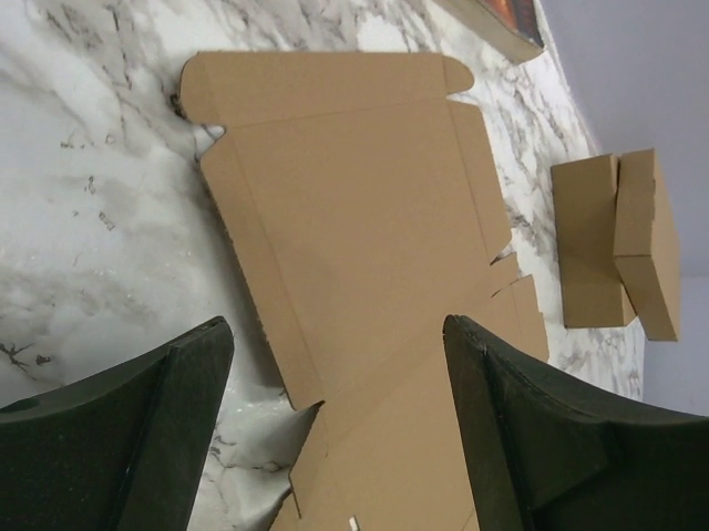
The real-world distance between pixel (x=235, y=23) and pixel (x=562, y=180) is approximately 40.0 cm.
The real-world distance between pixel (x=24, y=379) and pixel (x=392, y=30) is approximately 26.5 cm.
The real-world distance between pixel (x=232, y=29) and pixel (x=404, y=425) is approximately 22.8 cm.
Between pixel (x=232, y=29) and pixel (x=630, y=290), the lens is nearest to pixel (x=232, y=29).
From the lens, pixel (x=235, y=23) is about 18.7 cm away.
From the viewpoint of this photo, pixel (x=24, y=379) is 12.8 cm away.
Of pixel (x=562, y=180) and pixel (x=404, y=425), nearest the camera position is pixel (x=404, y=425).
Measured from the camera, pixel (x=392, y=30) is 27.3 cm away.
